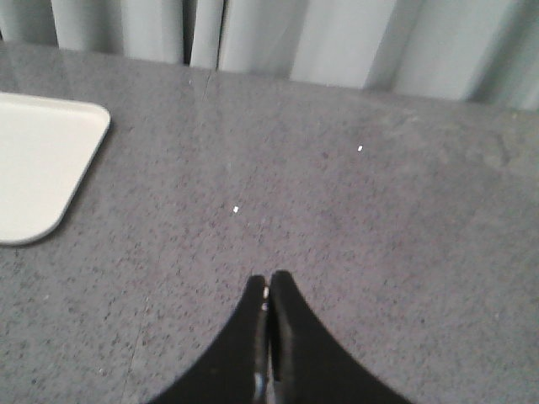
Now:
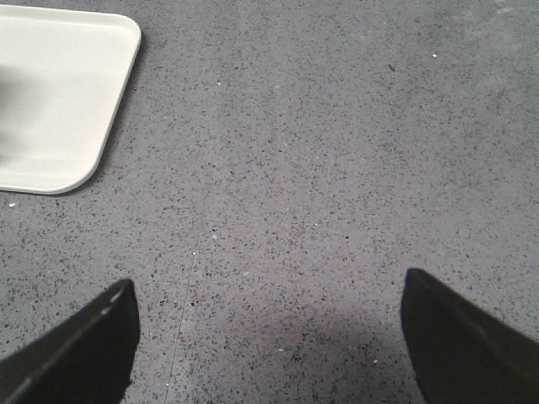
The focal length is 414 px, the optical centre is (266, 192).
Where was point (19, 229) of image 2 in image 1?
out of view
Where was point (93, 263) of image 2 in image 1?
[47, 307]
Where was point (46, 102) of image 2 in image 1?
[16, 169]
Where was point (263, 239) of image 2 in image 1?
[213, 286]
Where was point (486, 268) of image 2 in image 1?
[411, 312]
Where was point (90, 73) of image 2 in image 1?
[61, 148]
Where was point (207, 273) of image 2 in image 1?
[159, 315]
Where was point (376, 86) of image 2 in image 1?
[313, 168]
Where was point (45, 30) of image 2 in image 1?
[23, 113]
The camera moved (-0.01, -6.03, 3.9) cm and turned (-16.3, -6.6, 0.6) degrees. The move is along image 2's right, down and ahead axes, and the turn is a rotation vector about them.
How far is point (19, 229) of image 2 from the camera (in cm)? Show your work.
Match in image 1: out of view, so can't triangulate
Depth by eye ≈ 32.8 cm
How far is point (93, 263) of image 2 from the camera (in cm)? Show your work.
Match in image 1: (47, 307)
Lens distortion: small
Corrected for the turn = (47, 307) rotated by (16.3, 6.6, -0.6) degrees = (112, 185)
Shift in y = 185 − 263 = -78 px
Pixels from centre = 185 − 192 = -7 px
Depth = (focal length × move down − pixels from centre × move ahead) / shift = (414 × (-6.03) − (-7) × 3.9) / (-78) = (-2496.42 − (-27.3)) / (-78) = -2469.12 / (-78) = 31.7 cm
